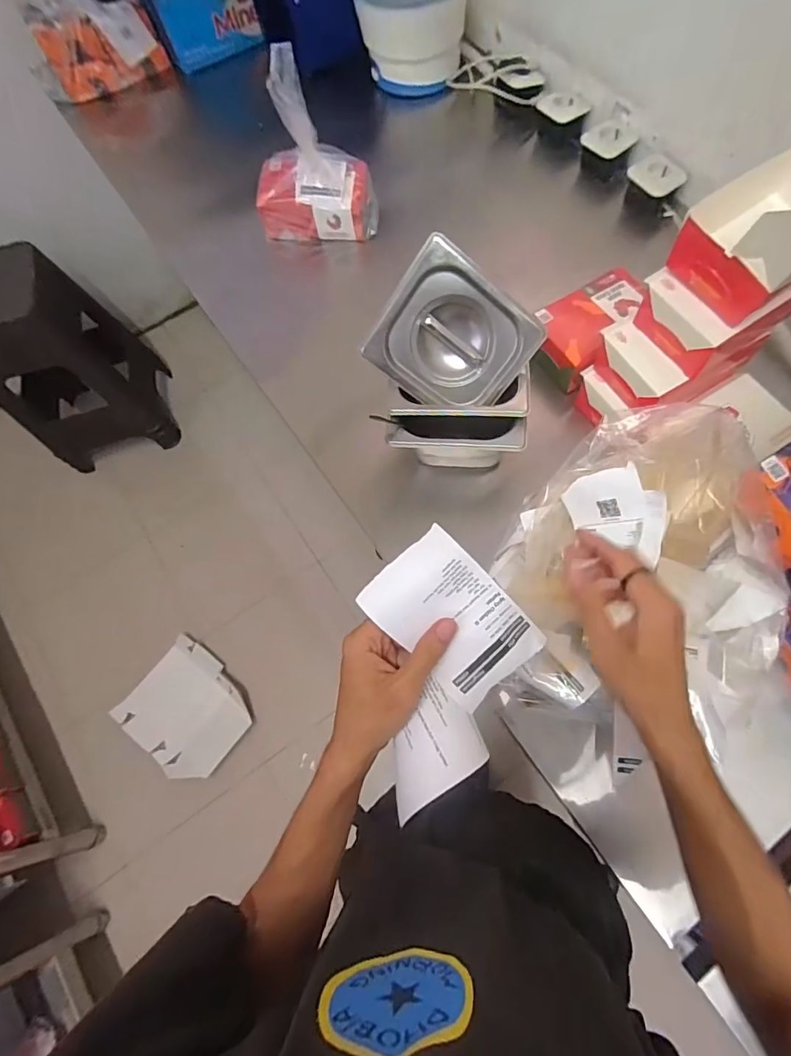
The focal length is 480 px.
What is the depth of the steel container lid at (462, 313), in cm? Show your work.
Endpoints: (399, 281), (513, 383)
True span ~ 19.1 cm
Apparent span = sqrt((513 - 399)**2 + (383 - 281)**2) = 153 px
Distance = focal length * true span / apparent span = 480 * 19.1 / 153 = 59.9 cm
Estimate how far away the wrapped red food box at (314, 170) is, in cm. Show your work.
Endpoints: (289, 43), (289, 240)
True span ~ 32.4 cm
Apparent span = 240 - 43 = 197 px
Distance = focal length * true span / apparent span = 480 * 32.4 / 197 = 78.9 cm
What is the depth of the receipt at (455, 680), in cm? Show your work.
Endpoints: (396, 772), (544, 636)
True span ~ 13.9 cm
Apparent span = sqrt((544 - 396)**2 + (772 - 636)**2) = 201 px
Distance = focal length * true span / apparent span = 480 * 13.9 / 201 = 33.2 cm
